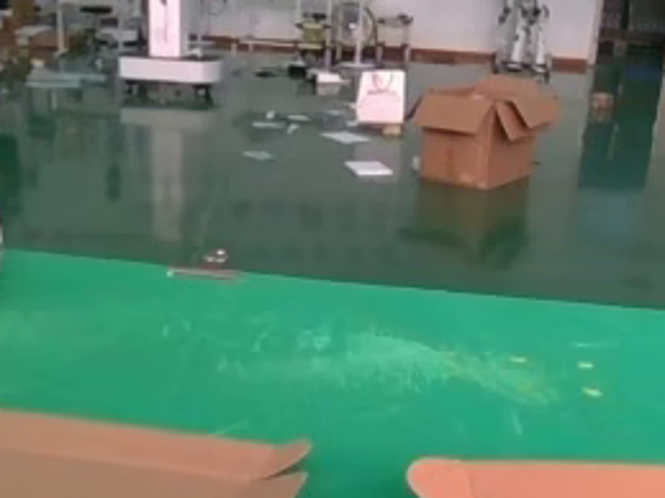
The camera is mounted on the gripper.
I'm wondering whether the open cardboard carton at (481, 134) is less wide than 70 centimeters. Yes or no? yes
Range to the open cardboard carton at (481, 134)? 4.031 meters
